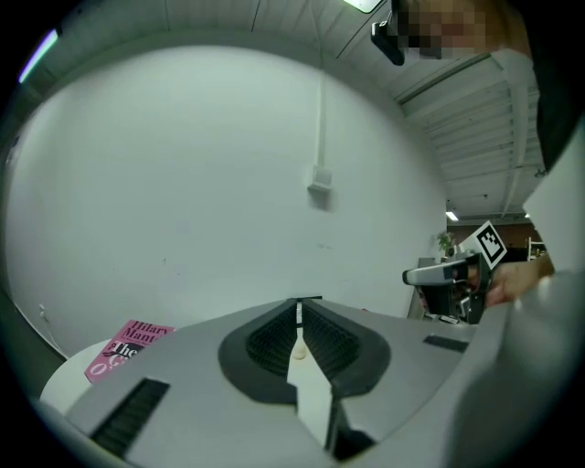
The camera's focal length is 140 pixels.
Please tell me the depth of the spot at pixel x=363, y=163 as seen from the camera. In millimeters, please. 647 millimeters or so.
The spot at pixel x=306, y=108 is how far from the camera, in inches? Looks like 20.8 inches.
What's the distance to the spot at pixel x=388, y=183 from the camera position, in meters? Maybe 0.730 meters.
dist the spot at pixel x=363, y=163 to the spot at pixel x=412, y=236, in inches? It comes to 26.5 inches.
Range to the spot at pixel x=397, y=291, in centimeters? Estimated at 77.8 centimeters.
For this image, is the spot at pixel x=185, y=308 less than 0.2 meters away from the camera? No
